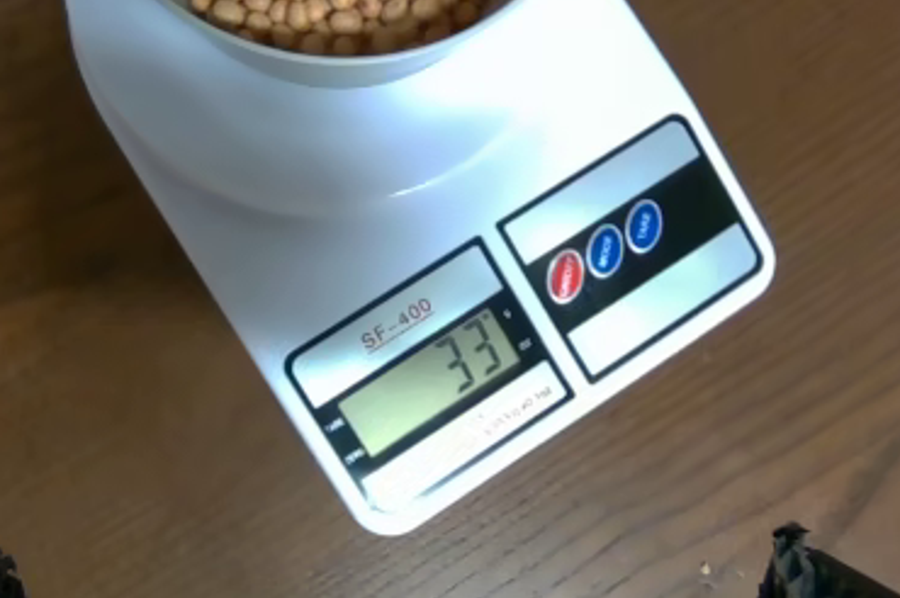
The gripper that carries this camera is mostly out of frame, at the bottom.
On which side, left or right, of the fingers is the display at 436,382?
right
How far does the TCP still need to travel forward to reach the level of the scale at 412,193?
0.146 m
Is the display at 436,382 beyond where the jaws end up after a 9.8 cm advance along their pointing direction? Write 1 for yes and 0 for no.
1
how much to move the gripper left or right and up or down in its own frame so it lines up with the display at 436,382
right: 0.013 m, then down: 0.045 m
